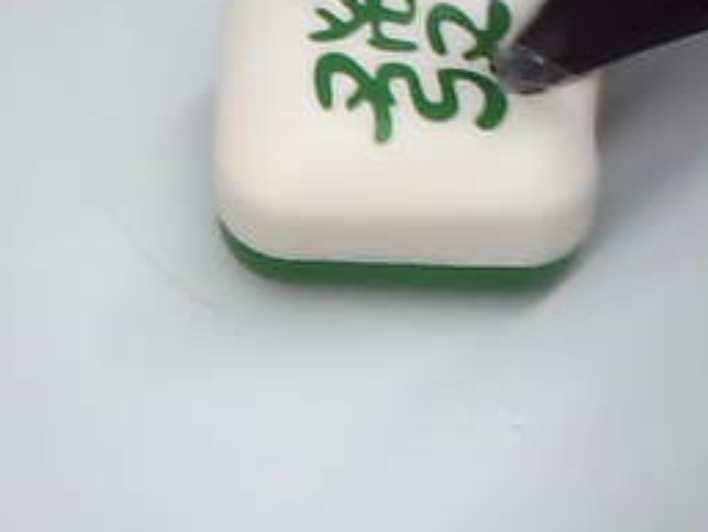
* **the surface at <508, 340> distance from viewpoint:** 35 centimetres
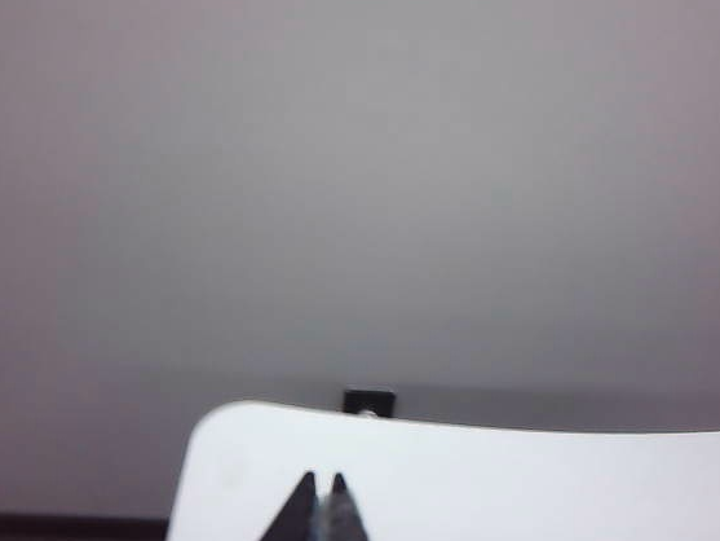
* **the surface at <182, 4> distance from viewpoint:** 65 centimetres
